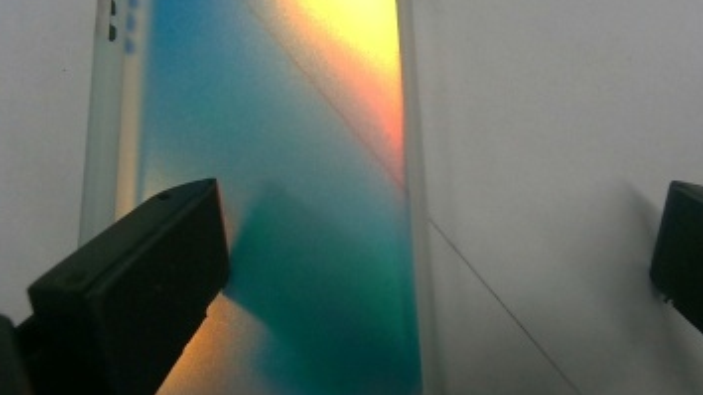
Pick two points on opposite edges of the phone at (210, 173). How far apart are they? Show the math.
Actual size: about 7.9 cm
Edges: (86, 173), (418, 173)
Apparent size = 418 - 86 = 332 px
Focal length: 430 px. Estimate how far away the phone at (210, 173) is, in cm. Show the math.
Distance = focal length * actual size / apparent size = 430 * 7.9 / 332 = 10.2 cm
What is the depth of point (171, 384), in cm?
9.3
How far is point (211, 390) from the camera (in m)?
0.093
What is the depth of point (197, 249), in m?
0.073
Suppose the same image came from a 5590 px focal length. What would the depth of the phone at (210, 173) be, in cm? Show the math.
Distance = focal length * actual size / apparent size = 5590 * 7.9 / 332 = 133.0 cm
